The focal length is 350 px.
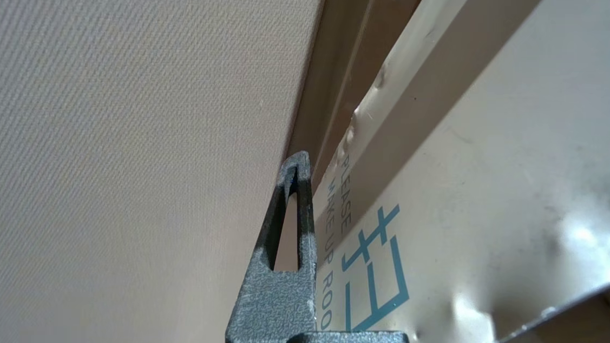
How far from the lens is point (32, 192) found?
0.132m

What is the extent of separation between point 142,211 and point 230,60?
3.27 inches

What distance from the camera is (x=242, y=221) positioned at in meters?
0.200

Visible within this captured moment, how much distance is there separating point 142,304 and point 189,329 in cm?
6.2

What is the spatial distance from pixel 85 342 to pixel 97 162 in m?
0.149

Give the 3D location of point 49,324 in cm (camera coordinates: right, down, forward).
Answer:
(-14.2, 8.6, 18.8)

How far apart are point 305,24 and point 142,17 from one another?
5.7 cm

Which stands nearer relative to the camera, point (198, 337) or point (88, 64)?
point (88, 64)

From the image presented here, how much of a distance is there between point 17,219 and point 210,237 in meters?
0.089

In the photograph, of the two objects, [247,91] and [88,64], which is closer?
[88,64]

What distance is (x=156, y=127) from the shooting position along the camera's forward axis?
5.38 inches

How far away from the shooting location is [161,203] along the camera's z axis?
16.4cm

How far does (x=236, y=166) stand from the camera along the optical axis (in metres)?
0.168

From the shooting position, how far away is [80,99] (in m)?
0.117

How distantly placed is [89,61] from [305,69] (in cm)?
7.8

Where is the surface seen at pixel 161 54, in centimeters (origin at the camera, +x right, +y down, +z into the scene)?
(-4.9, -4.0, 11.9)

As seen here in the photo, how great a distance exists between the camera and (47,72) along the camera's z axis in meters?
0.108

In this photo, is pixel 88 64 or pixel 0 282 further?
pixel 0 282

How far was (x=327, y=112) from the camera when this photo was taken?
0.154 meters

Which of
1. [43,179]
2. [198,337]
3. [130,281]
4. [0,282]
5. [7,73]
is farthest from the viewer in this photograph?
[198,337]

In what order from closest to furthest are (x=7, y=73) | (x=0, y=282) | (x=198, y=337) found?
(x=7, y=73), (x=0, y=282), (x=198, y=337)

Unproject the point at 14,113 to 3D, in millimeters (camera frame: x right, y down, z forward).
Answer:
(-94, -19, 111)

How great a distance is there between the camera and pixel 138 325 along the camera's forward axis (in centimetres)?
22.8
